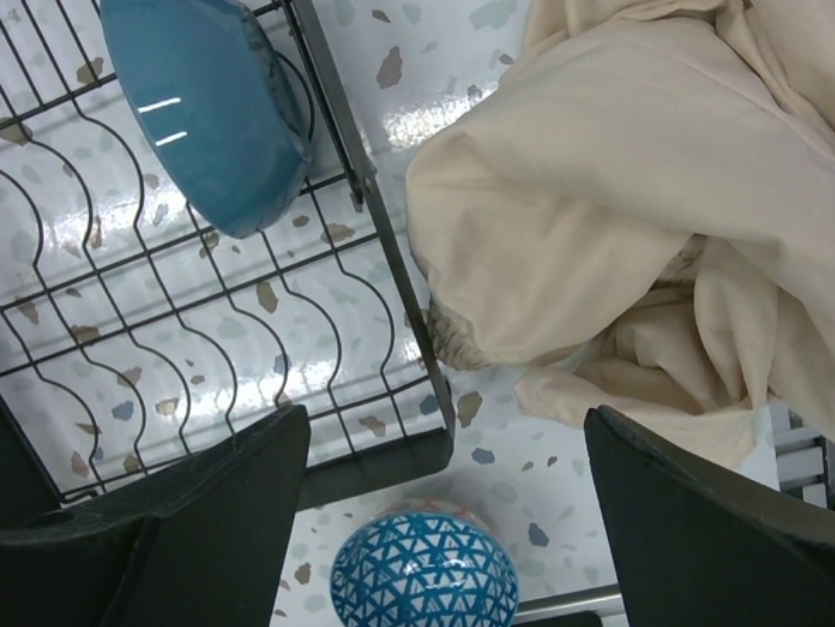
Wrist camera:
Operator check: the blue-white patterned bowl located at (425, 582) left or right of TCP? Left.
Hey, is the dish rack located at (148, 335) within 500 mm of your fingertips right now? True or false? True.
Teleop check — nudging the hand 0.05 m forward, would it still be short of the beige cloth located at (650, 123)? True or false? True.
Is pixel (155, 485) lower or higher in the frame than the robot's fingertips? Lower.
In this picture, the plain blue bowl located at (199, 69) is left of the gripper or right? Left.
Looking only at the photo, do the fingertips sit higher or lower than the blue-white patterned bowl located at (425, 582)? Higher.
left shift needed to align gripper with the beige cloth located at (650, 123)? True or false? False.
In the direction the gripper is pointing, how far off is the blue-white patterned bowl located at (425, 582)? 4.1 cm.
